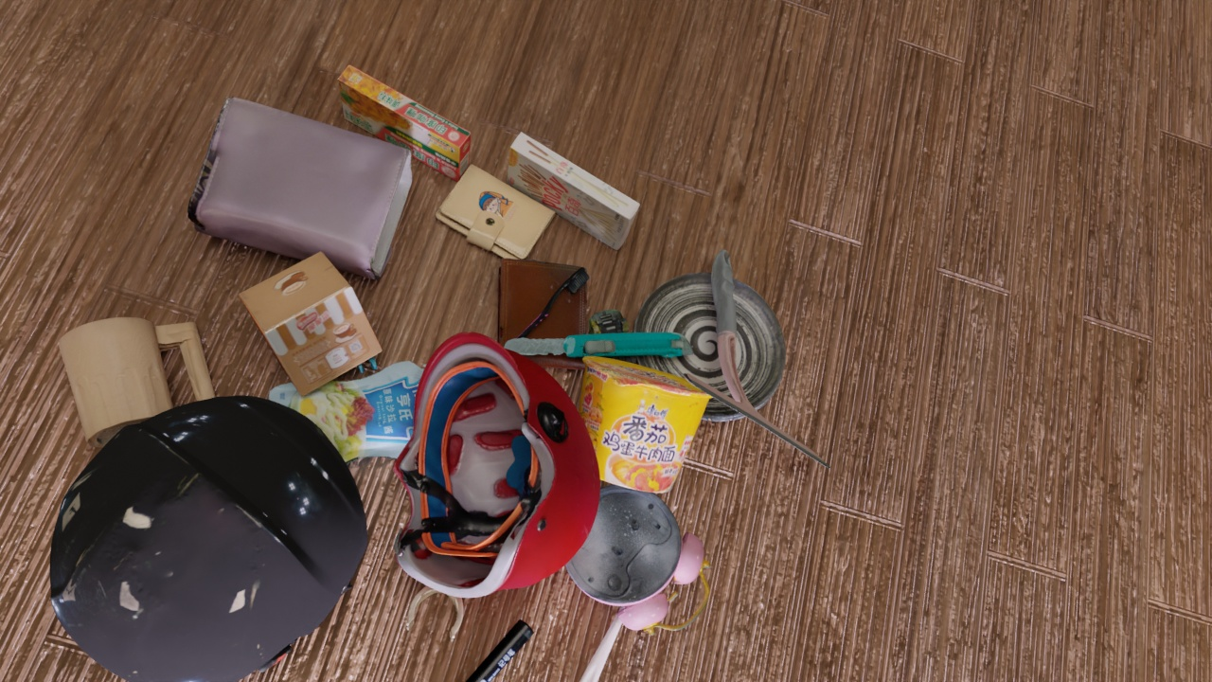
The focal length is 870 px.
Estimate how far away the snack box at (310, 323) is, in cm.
87.2
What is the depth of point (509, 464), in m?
0.751
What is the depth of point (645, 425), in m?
0.827
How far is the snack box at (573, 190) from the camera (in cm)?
98.9
